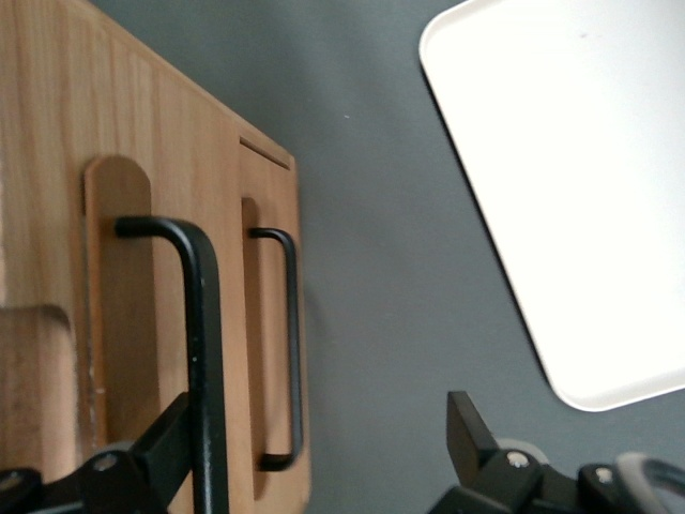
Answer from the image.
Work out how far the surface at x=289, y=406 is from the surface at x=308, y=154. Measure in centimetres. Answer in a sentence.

The real-world distance between the surface at x=289, y=406 and the surface at x=308, y=154 is approximately 23.1 cm.

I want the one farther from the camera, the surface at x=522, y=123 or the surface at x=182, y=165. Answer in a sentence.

Checking the surface at x=522, y=123 against the surface at x=182, y=165, the farther from the camera turns out to be the surface at x=522, y=123.

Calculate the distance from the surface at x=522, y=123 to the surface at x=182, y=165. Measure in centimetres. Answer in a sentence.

Between the surface at x=522, y=123 and the surface at x=182, y=165, the distance is 29.4 cm.

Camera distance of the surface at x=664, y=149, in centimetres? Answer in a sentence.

From the lens, the surface at x=664, y=149 is about 34.2 cm away.

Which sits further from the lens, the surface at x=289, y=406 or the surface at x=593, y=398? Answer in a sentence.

Of the surface at x=593, y=398 and the surface at x=289, y=406, the one sitting further away is the surface at x=593, y=398.

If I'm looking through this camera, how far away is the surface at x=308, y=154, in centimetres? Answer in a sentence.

From the viewpoint of this photo, the surface at x=308, y=154 is 40.0 cm away.

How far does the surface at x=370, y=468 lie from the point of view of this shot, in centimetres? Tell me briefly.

The scene depth at the surface at x=370, y=468 is 39.9 cm.

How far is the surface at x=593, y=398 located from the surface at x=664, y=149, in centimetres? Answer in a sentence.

distance from the surface at x=593, y=398 to the surface at x=664, y=149 is roughly 22.1 cm

